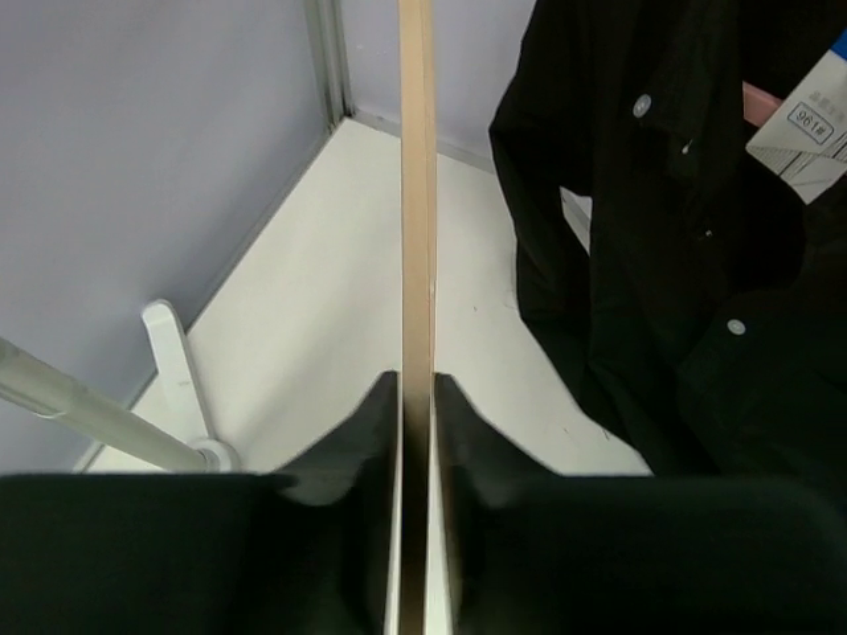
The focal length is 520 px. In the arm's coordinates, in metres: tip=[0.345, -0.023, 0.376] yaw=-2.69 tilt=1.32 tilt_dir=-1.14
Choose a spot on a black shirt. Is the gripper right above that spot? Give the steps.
Black shirt: pixel (695, 336)
Going straight down, the gripper lands at: (418, 389)
Error right in the picture ≈ 0.224 m
Error up in the picture ≈ 0.117 m
Picture right, in the arm's axes = (cos(yaw), sin(yaw)) = (cos(-2.69), sin(-2.69)) = (-0.900, -0.436)
Picture up, in the arm's axes = (-sin(yaw), cos(yaw)) = (0.436, -0.900)
Move = error right · picture right + error up · picture up = 0.224 · (-0.900, -0.436) + 0.117 · (0.436, -0.900) = (-0.151, -0.203) m
New position = tip + move = (0.345, -0.023) + (-0.151, -0.203) = (0.194, -0.226) m
Distance to move = √((-0.151)² + (-0.203)²) = 0.253 m
Lined up (within 0.02 m)? 0.253 ≥ 0.02, so no
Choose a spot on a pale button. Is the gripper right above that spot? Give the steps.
Pale button: pixel (736, 327)
Going straight down, the gripper lands at: (418, 389)
Error right in the picture ≈ 0.227 m
Error up in the picture ≈ 0.106 m
Picture right, in the arm's axes = (cos(yaw), sin(yaw)) = (cos(-2.69), sin(-2.69)) = (-0.900, -0.436)
Picture up, in the arm's axes = (-sin(yaw), cos(yaw)) = (0.436, -0.900)
Move = error right · picture right + error up · picture up = 0.227 · (-0.900, -0.436) + 0.106 · (0.436, -0.900) = (-0.158, -0.194) m
New position = tip + move = (0.345, -0.023) + (-0.158, -0.194) = (0.187, -0.217) m
Distance to move = √((-0.158)² + (-0.194)²) = 0.250 m
Lined up (within 0.02 m)? 0.250 ≥ 0.02, so no
